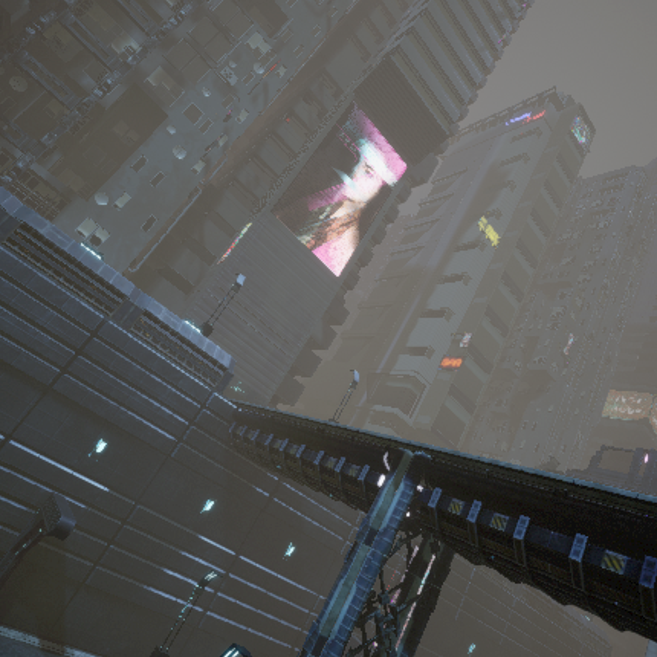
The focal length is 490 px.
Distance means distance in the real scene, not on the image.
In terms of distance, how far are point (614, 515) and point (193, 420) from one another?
1940 centimetres

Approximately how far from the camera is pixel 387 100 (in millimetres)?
44454

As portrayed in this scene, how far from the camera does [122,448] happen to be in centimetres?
2271

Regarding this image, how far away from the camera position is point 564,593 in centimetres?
1056

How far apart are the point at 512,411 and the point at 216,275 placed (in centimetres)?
5376

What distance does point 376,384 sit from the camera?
64.2m

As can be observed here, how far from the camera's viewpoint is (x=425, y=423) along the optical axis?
5686 centimetres

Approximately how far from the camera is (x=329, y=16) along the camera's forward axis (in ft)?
147

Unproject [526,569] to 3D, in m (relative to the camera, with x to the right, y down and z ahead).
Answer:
(4.45, 5.37, 10.78)

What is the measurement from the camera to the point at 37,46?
1264 inches

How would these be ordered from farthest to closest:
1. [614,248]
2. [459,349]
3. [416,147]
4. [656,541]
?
[614,248], [459,349], [416,147], [656,541]

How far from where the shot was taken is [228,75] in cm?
3882

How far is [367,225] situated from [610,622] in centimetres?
4006

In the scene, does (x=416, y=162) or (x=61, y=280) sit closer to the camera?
(x=61, y=280)

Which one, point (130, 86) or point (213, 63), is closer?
point (130, 86)

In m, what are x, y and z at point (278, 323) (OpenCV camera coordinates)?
(-3.88, -0.47, 39.43)

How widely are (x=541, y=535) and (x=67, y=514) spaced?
1657cm

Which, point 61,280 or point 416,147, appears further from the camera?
point 416,147

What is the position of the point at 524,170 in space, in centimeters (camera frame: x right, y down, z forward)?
(2999, -2411, 7251)

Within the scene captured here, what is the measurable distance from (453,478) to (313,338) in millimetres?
32331

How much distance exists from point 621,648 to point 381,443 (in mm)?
86029

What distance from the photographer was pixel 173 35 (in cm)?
3684

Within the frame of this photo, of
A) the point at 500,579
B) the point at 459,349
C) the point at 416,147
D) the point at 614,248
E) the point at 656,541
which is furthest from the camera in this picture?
the point at 614,248
